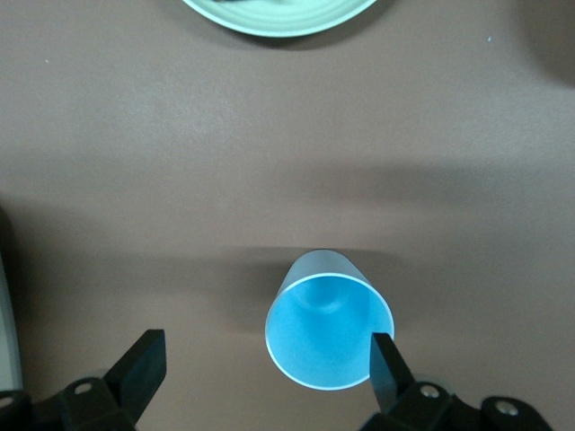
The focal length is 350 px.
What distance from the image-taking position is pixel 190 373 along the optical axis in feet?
1.025

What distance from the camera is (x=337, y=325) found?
0.271 metres

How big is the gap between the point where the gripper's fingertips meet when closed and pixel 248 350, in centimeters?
15.3

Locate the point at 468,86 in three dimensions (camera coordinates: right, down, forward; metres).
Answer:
(0.131, -0.098, 0.254)

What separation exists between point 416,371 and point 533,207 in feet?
0.547

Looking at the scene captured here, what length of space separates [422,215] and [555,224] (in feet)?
0.345

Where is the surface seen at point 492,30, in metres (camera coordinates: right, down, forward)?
(0.144, -0.135, 0.246)

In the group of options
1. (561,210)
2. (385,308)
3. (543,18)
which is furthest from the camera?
(561,210)

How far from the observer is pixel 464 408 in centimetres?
10.5

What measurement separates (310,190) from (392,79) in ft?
0.334

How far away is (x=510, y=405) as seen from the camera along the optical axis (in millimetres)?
96

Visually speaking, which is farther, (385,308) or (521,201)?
(521,201)

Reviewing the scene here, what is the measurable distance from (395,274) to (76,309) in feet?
0.907

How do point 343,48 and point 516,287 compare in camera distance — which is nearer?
point 343,48

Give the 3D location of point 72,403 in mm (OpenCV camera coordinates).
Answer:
(-62, 52, 98)

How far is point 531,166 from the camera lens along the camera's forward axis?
264mm

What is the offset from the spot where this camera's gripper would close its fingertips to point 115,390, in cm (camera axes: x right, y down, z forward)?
(-4.7, -0.6, -5.2)

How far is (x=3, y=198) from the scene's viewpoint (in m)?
0.284

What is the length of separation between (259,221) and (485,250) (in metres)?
0.184

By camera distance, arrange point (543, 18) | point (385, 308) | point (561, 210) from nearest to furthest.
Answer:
point (385, 308) → point (543, 18) → point (561, 210)

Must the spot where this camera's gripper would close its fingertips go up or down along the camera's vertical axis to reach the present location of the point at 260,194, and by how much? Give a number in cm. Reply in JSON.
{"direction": "up", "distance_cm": 8.2}

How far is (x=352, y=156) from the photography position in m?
0.268

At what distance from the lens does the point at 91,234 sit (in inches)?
11.33

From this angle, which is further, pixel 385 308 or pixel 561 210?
pixel 561 210

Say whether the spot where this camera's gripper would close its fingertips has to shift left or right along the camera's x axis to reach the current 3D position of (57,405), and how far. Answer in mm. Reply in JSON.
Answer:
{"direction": "left", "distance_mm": 57}

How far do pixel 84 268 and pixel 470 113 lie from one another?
1.095ft

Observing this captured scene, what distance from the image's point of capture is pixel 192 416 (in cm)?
32.2
